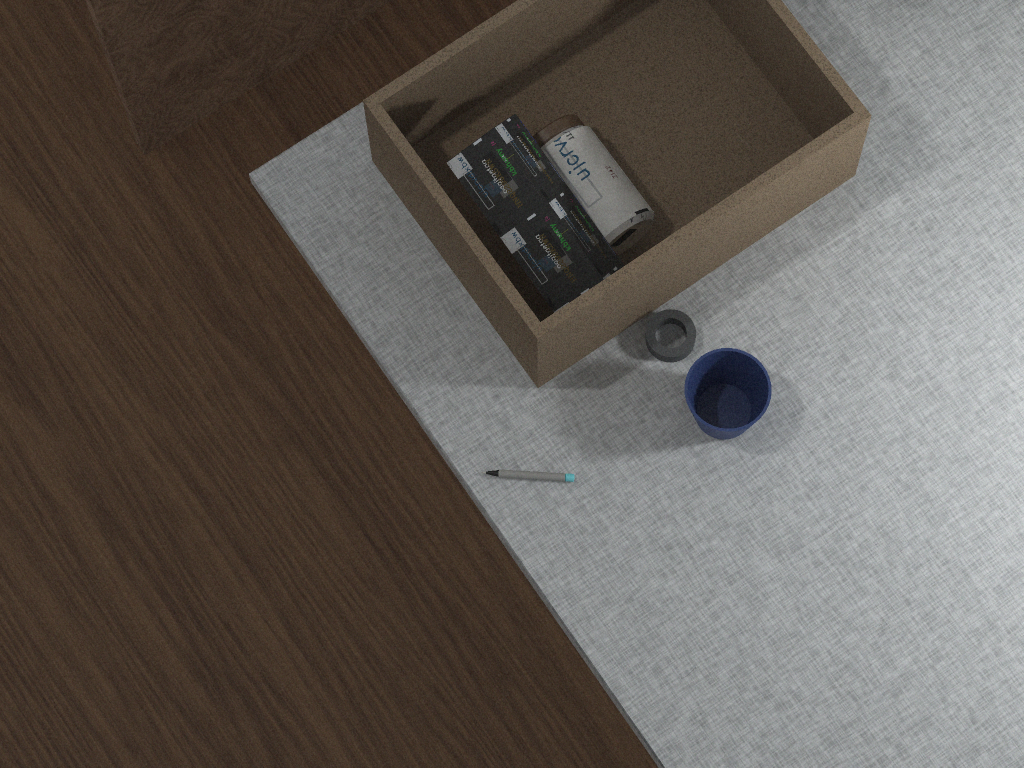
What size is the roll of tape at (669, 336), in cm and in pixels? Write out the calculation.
Real size ≈ 5.4 cm
Opposite edges: (667, 361), (673, 309)
Size in pixels = √((673 - 667)² + (361 - 309)²) = 52 px
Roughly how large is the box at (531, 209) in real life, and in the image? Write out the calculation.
Real size ≈ 18.3 cm
Opposite edges: (480, 137), (588, 288)
Size in pixels = √((588 - 480)² + (288 - 137)²) = 186 px
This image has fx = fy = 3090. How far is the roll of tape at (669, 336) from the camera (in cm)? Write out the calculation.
Distance = focal length · real size / size in pixels = 3090 · 5.4 / 52 = 320.9 cm
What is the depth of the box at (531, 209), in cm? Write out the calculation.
Distance = focal length · real size / size in pixels = 3090 · 18.3 / 186 = 304.0 cm
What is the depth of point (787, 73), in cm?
315.4
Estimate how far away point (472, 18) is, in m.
4.01
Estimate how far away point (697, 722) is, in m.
3.04
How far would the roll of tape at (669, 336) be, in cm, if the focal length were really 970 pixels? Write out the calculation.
Distance = focal length · real size / size in pixels = 970 · 5.4 / 52 = 100.7 cm
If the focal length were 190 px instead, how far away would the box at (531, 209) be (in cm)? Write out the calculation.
Distance = focal length · real size / size in pixels = 190 · 18.3 / 186 = 18.7 cm
